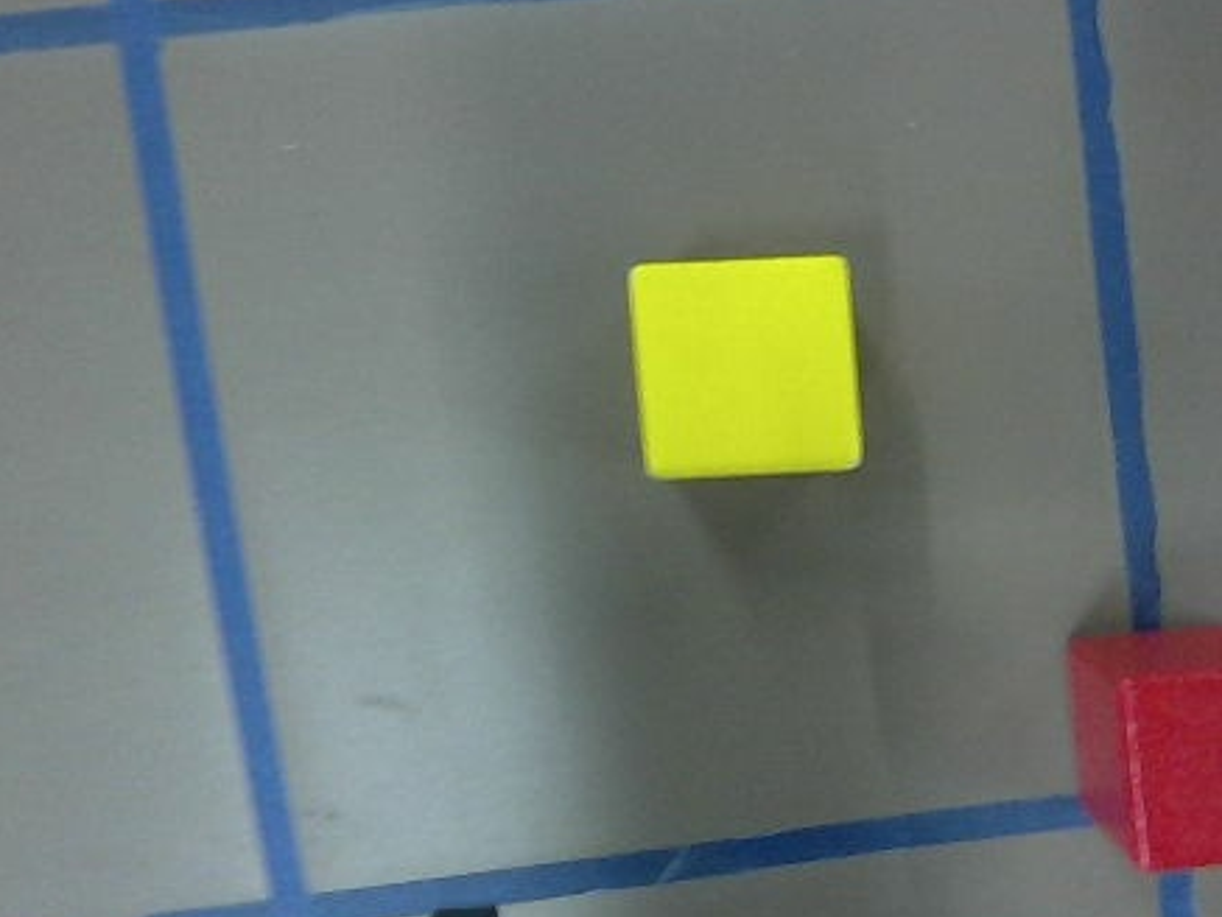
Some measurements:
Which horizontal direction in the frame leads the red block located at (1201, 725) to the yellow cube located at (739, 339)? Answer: left
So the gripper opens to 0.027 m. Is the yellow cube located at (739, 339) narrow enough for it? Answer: no
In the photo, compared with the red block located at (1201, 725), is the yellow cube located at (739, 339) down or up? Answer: up
